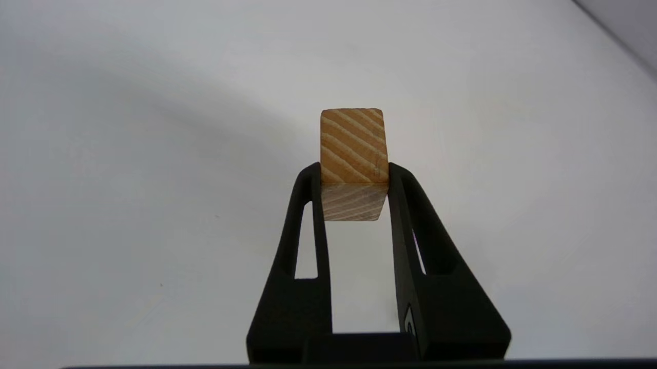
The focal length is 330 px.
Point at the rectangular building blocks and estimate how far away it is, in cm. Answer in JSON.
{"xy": [353, 161], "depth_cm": 12.5}
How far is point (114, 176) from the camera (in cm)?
27.0
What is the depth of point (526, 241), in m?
0.38
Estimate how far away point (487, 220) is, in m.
0.36
